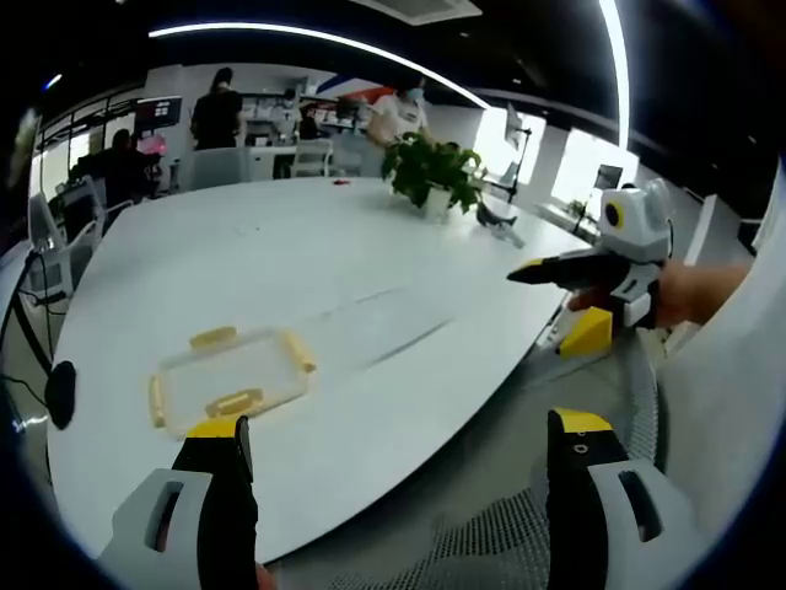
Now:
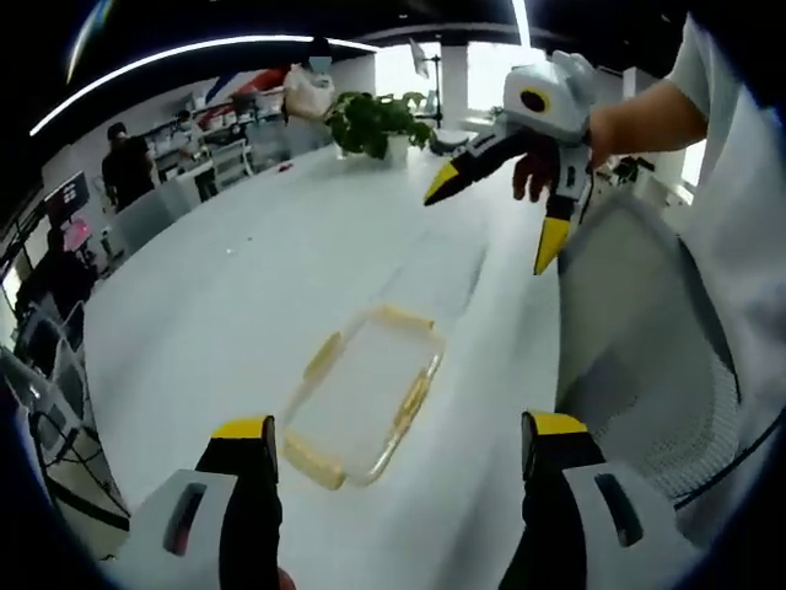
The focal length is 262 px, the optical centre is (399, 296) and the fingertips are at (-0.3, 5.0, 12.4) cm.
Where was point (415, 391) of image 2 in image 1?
[236, 400]
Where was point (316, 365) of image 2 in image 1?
[201, 341]
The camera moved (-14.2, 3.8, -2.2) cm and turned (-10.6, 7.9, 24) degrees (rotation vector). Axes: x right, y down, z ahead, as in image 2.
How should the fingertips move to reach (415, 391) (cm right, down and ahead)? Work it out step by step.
Match in image 1: (236, 400)
Lens distortion: too large to triangulate
Estimated depth ≈ 21.0 cm
Right of the camera ≈ 1.3 cm
Down from the camera ≈ 8.0 cm
From the fingertips = (right, down, depth) − fingertips = (1.3, 8.0, 21.0) − (-0.3, 5.0, 12.4) = (1.6, 3.0, 8.6) cm
Would closing now pinch that exact spot? no
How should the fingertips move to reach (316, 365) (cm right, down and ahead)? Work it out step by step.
Match in image 1: (201, 341)
Lens distortion: too large to triangulate
Estimated depth ≈ 24.1 cm
Right of the camera ≈ -8.2 cm
Down from the camera ≈ 6.8 cm
From the fingertips = (right, down, depth) − fingertips = (-8.2, 6.8, 24.1) − (-0.3, 5.0, 12.4) = (-7.9, 1.8, 11.7) cm
Would closing now pinch that exact spot? no
